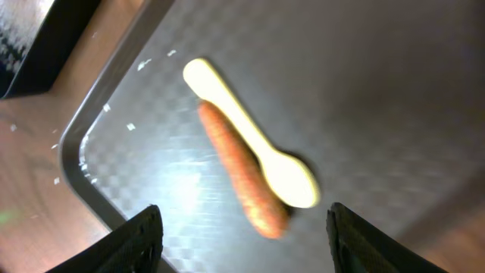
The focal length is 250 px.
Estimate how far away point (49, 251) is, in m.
0.294
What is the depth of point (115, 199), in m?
0.260
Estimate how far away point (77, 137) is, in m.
0.258
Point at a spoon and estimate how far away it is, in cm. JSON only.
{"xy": [289, 175], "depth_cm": 21.0}
